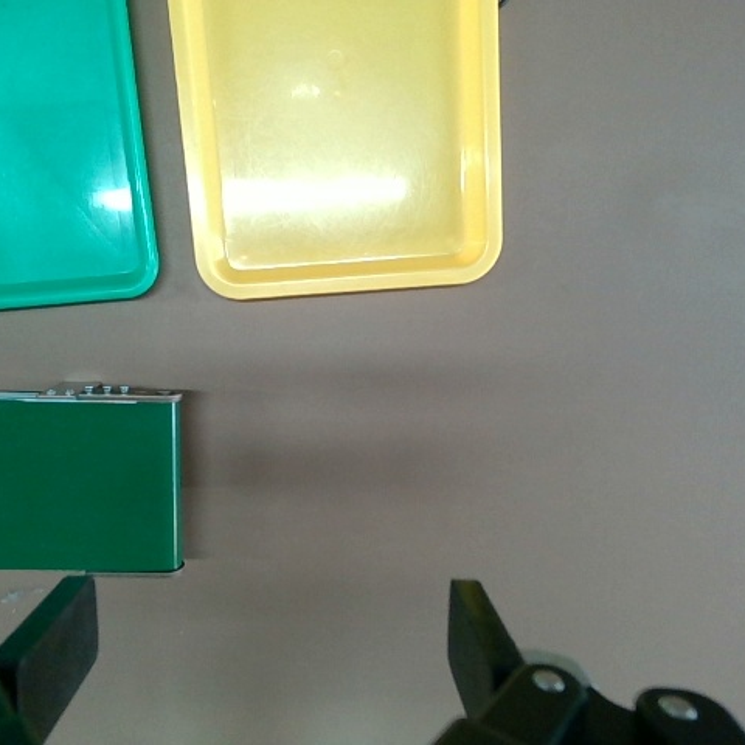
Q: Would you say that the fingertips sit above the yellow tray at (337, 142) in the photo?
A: no
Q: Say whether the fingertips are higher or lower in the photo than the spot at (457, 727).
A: higher
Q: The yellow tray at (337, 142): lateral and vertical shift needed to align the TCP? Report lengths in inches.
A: right by 1.2, up by 8.6
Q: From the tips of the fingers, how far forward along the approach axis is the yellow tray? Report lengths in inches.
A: 15.1
